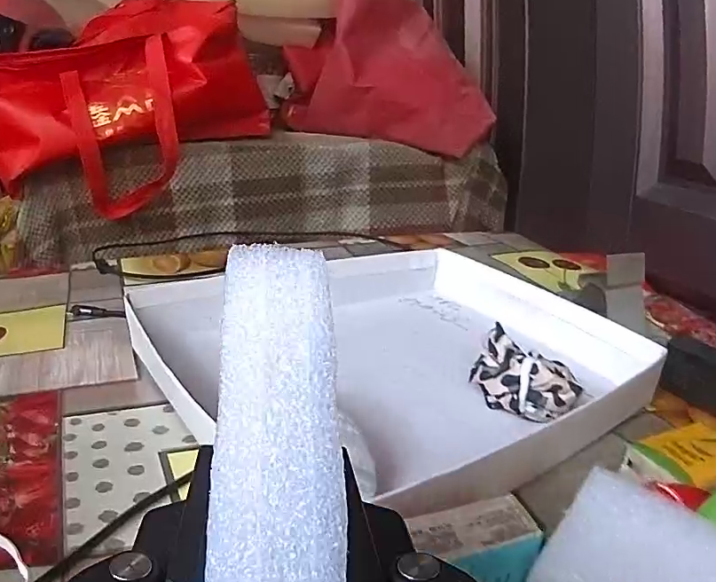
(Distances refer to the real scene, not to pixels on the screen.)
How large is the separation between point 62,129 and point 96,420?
0.453m

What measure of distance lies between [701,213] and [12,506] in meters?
0.926

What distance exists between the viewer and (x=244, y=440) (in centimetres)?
8.5

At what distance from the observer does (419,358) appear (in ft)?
1.266

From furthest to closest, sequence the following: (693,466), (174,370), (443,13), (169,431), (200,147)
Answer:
(443,13) → (200,147) → (174,370) → (169,431) → (693,466)

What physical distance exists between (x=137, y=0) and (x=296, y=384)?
77.5cm

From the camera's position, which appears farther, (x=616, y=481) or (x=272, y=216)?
(x=272, y=216)

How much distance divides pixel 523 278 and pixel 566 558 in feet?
1.559

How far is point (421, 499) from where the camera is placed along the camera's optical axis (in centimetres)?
20.5

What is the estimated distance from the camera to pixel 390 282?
1.620ft

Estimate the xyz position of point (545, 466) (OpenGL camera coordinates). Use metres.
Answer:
(0.102, -0.090, -0.269)

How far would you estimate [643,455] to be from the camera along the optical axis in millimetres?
252

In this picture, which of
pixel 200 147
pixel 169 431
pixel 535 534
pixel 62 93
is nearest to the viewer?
pixel 535 534

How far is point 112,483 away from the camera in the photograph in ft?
0.773

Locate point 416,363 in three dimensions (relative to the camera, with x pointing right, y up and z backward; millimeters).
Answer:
(41, -50, -379)

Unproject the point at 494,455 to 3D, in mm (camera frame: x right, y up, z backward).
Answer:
(63, -71, -232)

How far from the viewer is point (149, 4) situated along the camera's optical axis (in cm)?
66.4

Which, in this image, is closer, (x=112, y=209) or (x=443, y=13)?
(x=112, y=209)

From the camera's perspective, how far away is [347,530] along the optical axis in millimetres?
79

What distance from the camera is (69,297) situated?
464 millimetres

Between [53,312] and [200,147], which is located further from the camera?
[200,147]

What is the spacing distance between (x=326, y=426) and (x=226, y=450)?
0.017m

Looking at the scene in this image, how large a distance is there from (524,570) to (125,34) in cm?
73.3
